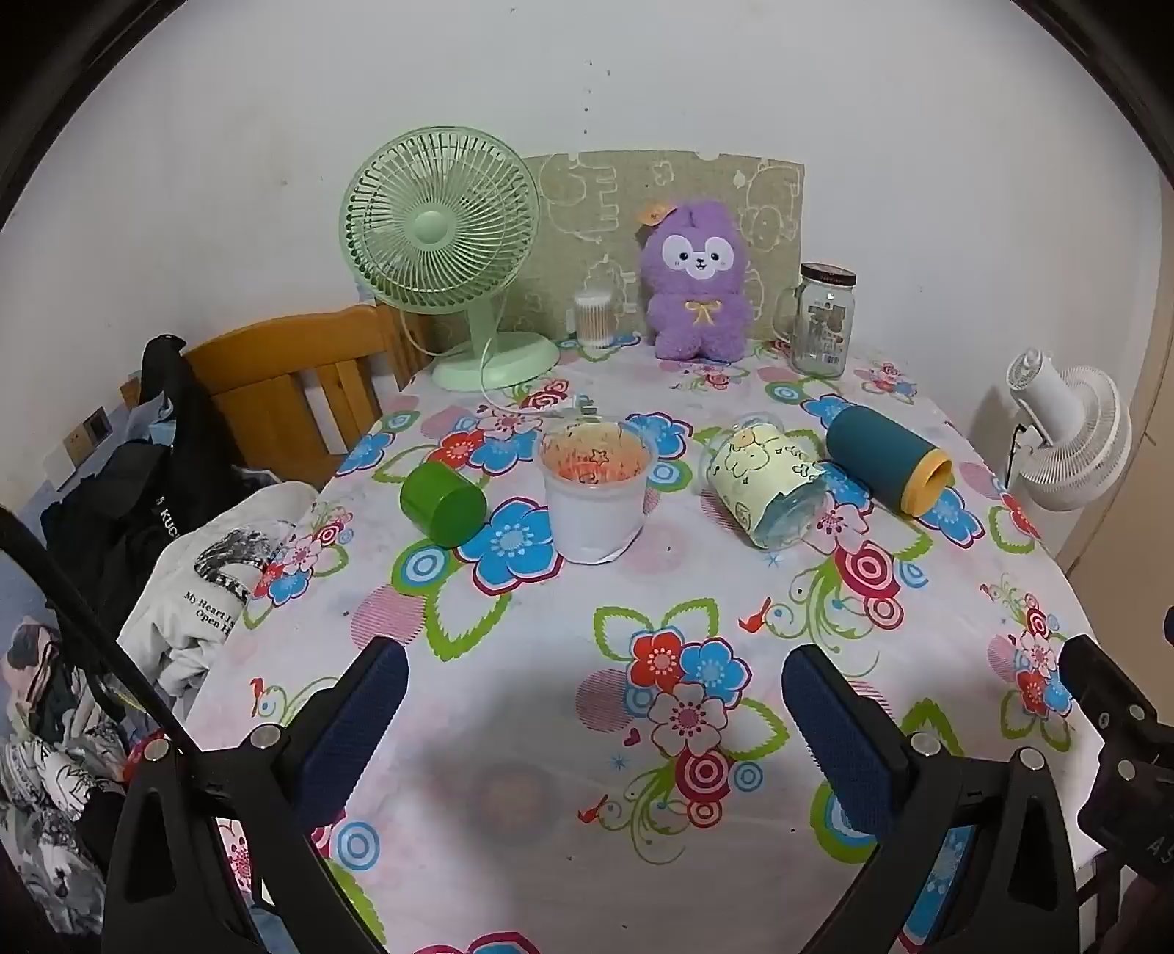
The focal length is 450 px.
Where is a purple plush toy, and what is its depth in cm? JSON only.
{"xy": [698, 282], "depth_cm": 49.4}
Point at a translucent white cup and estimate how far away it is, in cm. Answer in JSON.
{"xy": [595, 492], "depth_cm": 25.7}
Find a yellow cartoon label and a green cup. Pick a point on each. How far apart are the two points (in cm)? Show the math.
Yellow cartoon label: pixel (769, 481), depth: about 26.8 cm
Green cup: pixel (442, 503), depth: about 29.7 cm
Difference in the image plane: about 21.4 cm
Depth difference = 29.7 - 26.8 = 2.9 cm
Straight-line distance = sqrt(difference in the image plane^2 + depth difference^2) = sqrt(21.4^2 + 2.9^2) = 21.6 cm
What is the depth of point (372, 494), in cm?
38.4
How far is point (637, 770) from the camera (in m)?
0.195
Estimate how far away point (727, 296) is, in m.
0.503
